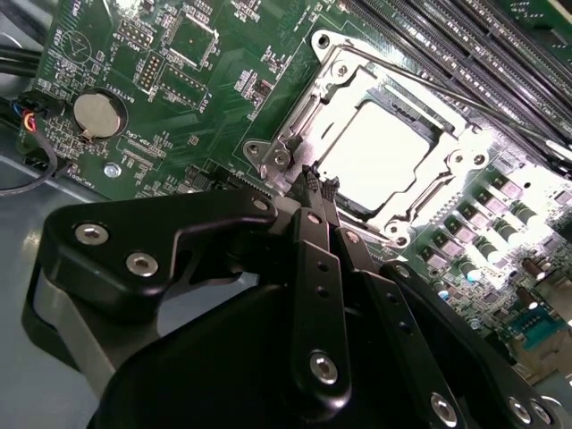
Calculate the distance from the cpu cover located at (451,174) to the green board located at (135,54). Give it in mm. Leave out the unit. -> 153
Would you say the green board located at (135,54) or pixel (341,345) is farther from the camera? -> green board located at (135,54)
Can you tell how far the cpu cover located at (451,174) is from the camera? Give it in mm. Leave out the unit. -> 170
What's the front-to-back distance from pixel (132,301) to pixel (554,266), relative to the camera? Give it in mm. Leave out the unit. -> 134
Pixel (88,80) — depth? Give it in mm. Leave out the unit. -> 153
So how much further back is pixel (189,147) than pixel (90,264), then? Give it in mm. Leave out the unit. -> 100
